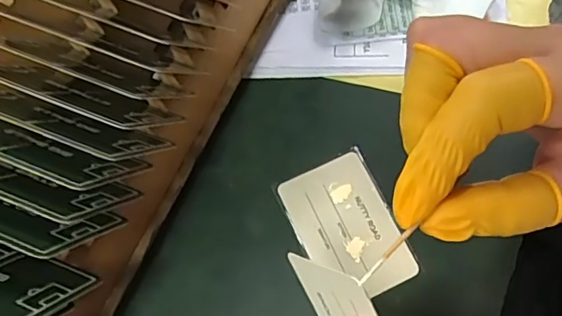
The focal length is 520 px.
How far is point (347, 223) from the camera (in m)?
0.30
